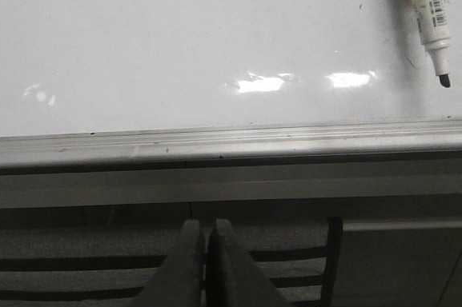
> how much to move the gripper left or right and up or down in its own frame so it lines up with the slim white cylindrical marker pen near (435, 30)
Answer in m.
Go 0.129 metres to the right and 0.050 metres up.
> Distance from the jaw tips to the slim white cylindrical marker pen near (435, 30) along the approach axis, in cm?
Around 12.7 centimetres forward.
